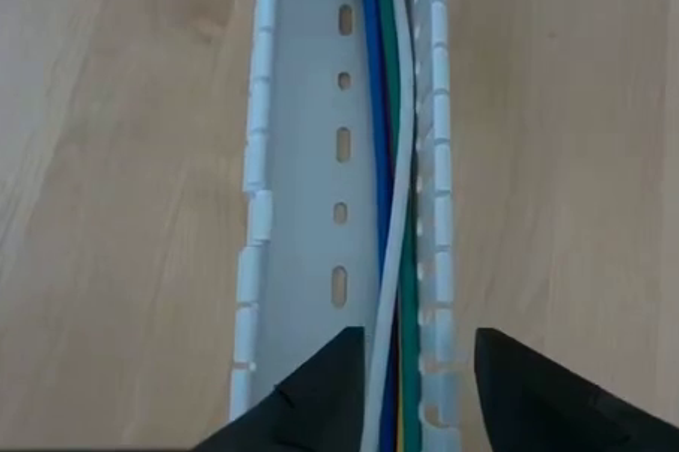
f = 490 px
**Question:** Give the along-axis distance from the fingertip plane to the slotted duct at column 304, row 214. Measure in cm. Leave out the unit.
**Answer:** 5.7

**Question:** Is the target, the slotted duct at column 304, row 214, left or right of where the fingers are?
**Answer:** left

